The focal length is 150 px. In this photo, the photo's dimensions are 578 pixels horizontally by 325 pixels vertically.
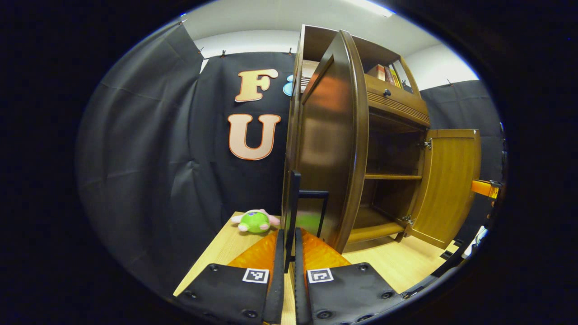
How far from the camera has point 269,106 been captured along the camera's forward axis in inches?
32.62

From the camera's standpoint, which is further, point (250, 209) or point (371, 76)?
point (250, 209)

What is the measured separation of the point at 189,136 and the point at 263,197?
0.644m

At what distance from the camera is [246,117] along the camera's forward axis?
82.4 cm

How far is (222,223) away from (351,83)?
1.159 meters

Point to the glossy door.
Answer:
(327, 135)

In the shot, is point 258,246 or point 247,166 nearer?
point 258,246

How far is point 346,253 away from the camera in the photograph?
17.94 inches

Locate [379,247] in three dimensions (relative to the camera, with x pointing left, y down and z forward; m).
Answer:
(-0.420, 0.436, 0.461)

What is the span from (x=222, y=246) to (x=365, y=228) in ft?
2.024

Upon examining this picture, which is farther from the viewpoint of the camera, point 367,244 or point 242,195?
point 242,195

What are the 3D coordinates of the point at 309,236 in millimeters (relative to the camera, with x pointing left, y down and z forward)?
(-19, 76, 118)

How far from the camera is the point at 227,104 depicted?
0.811 m

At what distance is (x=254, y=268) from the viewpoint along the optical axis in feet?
0.224

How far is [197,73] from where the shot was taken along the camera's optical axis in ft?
2.124

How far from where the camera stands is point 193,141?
0.723 m

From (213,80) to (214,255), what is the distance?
3.801 ft

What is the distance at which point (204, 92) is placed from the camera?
0.733 meters
